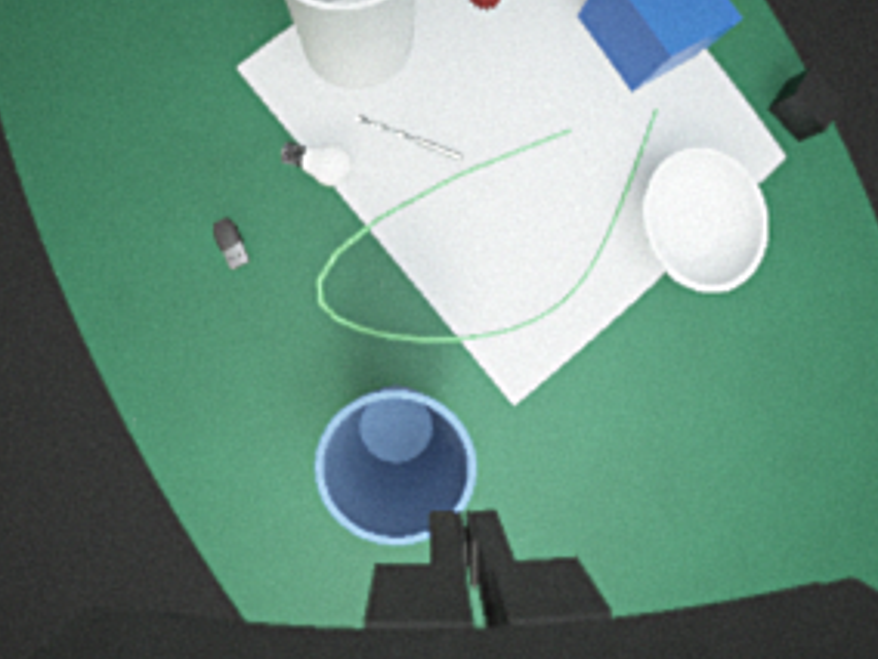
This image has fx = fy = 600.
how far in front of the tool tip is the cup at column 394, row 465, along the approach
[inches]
7.3 inches

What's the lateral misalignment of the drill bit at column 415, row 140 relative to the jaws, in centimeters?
left: 1.6 centimeters

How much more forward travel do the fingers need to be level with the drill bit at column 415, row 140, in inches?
7.4 inches

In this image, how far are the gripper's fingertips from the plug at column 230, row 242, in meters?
0.241 meters

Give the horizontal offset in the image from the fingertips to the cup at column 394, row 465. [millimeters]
left: 28 millimeters

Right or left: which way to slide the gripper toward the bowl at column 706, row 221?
right

